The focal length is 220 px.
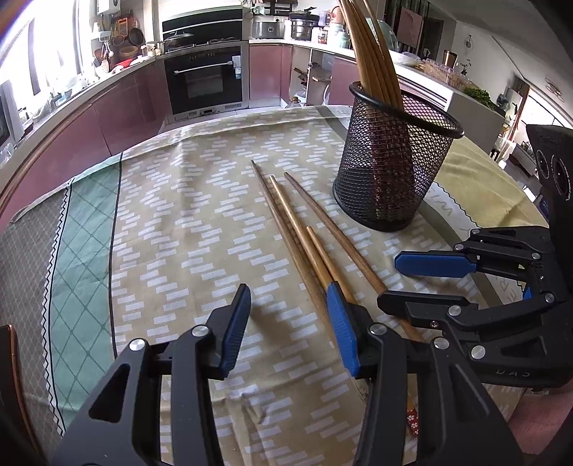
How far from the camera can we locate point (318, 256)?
0.474ft

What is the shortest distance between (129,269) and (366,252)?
17.7cm

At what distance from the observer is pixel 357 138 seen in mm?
138

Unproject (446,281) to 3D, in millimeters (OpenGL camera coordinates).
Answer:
(126, -39, -139)

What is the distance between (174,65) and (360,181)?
225.8cm

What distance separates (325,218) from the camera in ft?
0.556

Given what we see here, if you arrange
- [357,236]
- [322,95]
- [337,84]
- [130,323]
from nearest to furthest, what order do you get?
1. [130,323]
2. [357,236]
3. [337,84]
4. [322,95]

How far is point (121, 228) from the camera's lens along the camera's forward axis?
0.152m

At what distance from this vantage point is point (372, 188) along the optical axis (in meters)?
0.148

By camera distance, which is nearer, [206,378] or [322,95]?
[206,378]

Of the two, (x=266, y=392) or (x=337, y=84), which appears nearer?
(x=266, y=392)

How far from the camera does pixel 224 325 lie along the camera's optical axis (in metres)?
0.083

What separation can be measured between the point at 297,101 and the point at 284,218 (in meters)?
1.640

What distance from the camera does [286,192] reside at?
0.188m

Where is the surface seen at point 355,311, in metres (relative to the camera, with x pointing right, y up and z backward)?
(0.029, -0.034, -0.088)

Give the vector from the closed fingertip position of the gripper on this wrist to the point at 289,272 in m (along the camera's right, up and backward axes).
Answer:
(0.001, 0.009, -0.011)

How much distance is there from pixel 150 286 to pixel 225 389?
0.082m

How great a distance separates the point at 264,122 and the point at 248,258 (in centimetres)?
18.7

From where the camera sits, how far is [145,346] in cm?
6.2

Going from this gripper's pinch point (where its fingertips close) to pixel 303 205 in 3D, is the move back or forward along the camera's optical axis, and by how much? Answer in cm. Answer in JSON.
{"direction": "forward", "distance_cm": 4.9}

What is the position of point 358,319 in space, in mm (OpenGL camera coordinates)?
(29, -36, -82)

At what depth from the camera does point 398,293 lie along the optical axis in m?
0.108

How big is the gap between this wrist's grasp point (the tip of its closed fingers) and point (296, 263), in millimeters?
20

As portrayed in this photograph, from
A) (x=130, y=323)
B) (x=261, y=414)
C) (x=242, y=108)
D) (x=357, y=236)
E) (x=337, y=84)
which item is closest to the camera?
(x=261, y=414)

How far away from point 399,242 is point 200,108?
2364 millimetres

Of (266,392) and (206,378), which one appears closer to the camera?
(206,378)

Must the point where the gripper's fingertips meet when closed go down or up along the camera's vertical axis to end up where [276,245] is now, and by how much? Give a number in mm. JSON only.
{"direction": "up", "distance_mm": 25}
